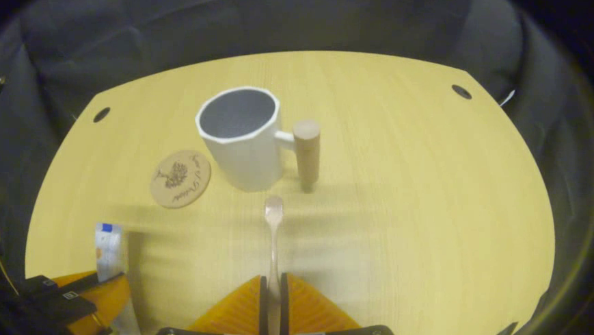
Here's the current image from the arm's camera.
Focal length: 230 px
**Question:** Looking at this photo, what's the depth of point (x=176, y=320), in cm?
**Answer:** about 15.2 centimeters

**Question:** So how far is point (x=381, y=257) from point (x=342, y=199), in cm?
**Answer:** about 8.2 centimeters

**Question:** So how far away from us is point (x=124, y=166) in this picture, in cm?
**Answer:** about 26.9 centimeters

**Question:** If I drew a straight line from point (x=348, y=224) to point (x=124, y=166), how long would it be, in cm?
**Answer:** about 32.6 centimeters

**Question:** Say the depth of point (x=419, y=216). Measure in cm.
**Answer:** about 22.6 centimeters

**Question:** What's the depth to point (x=370, y=236), in cm?
**Answer:** about 21.4 centimeters

**Question:** Under 42 centimeters from the camera, point (x=342, y=199)?
**Answer:** yes

